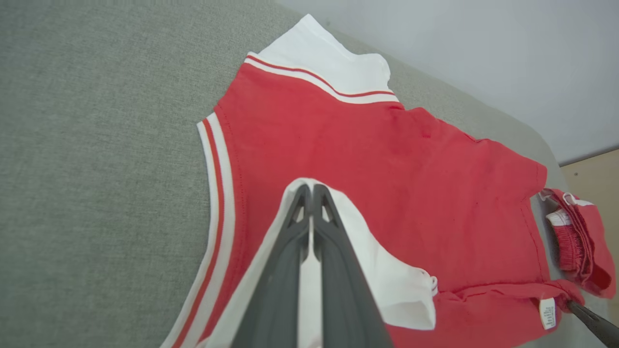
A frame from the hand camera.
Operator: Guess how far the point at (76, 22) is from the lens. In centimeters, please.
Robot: 14.8cm
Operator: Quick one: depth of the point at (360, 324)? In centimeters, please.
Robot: 5.2cm
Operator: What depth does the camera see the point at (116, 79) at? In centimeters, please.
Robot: 14.5cm
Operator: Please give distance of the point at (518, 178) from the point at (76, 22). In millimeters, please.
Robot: 457mm
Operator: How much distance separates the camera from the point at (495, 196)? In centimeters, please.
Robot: 27.2cm
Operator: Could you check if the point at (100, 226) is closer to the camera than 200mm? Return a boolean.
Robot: True
